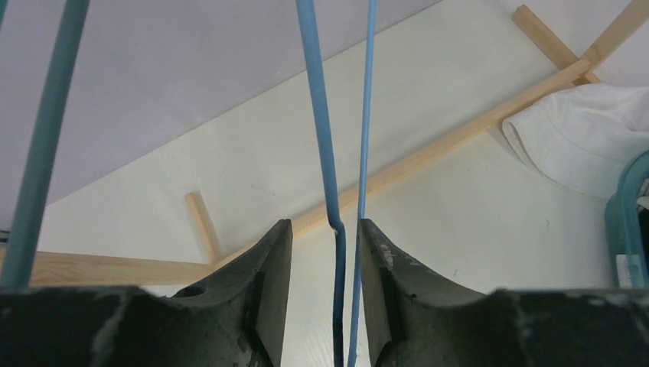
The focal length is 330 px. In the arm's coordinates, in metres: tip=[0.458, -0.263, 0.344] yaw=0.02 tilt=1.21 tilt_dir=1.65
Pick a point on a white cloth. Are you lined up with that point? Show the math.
White cloth: pixel (578, 135)
Spot straight below the gripper: (369, 273)
Error right in the picture ≈ 0.287 m
Error up in the picture ≈ 0.167 m
Picture right, in the arm's axes = (cos(yaw), sin(yaw)) = (cos(0.02), sin(0.02)) = (1.000, 0.020)
Picture up, in the arm's axes = (-sin(yaw), cos(yaw)) = (-0.020, 1.000)
Move = error right × picture right + error up × picture up = 0.287 × (1.000, 0.020) + 0.167 × (-0.020, 1.000) = (0.284, 0.173) m
Goal = tip + move = (0.458, -0.263) + (0.284, 0.173) = (0.742, -0.090) m
Distance to move = √(0.284² + 0.173²) = 0.333 m
Lined up (within 0.02 m)? 0.333 ≥ 0.02, so no
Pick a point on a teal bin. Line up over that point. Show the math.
Teal bin: pixel (625, 248)
Spot straight below the gripper: (369, 273)
Error right in the picture ≈ 0.275 m
Error up in the picture ≈ 0.013 m
Picture right, in the arm's axes = (cos(yaw), sin(yaw)) = (cos(0.02), sin(0.02)) = (1.000, 0.020)
Picture up, in the arm's axes = (-sin(yaw), cos(yaw)) = (-0.020, 1.000)
Move = error right × picture right + error up × picture up = 0.275 × (1.000, 0.020) + 0.013 × (-0.020, 1.000) = (0.275, 0.018) m
Goal = tip + move = (0.458, -0.263) + (0.275, 0.018) = (0.733, -0.245) m
Distance to move = √(0.275² + 0.018²) = 0.276 m
Lined up already (within 0.02 m)? 0.276 ≥ 0.02, so no
